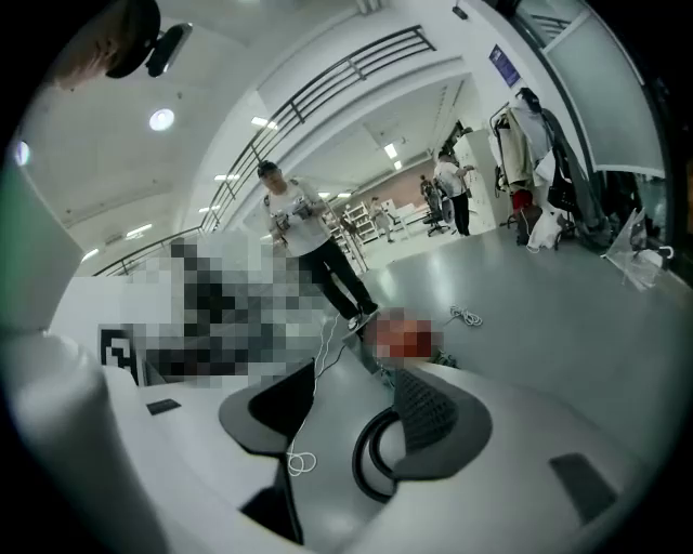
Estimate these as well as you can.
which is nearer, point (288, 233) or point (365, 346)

point (365, 346)

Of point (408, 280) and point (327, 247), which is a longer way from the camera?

point (408, 280)

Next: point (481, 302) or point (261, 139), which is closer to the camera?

point (481, 302)

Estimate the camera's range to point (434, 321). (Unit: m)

1.23 m

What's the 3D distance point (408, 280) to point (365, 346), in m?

1.47 m

